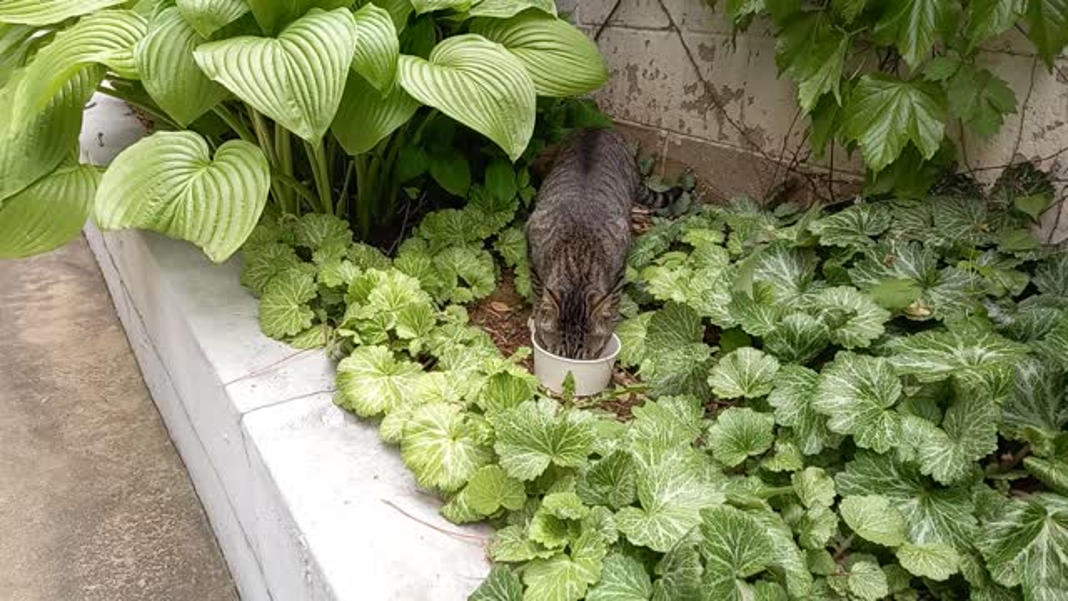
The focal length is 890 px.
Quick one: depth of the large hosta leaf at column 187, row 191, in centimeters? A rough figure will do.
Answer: I'd estimate 111 cm.
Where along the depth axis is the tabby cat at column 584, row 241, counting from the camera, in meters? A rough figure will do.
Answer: 1.32 m or so.
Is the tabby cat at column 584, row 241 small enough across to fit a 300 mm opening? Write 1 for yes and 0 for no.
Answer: 1
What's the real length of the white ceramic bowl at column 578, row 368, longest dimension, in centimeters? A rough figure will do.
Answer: Maybe 10 cm.
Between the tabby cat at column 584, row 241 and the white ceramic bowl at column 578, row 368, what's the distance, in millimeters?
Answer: Just about 254 mm.
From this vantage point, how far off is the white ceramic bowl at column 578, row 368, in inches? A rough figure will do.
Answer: Maybe 45 in.
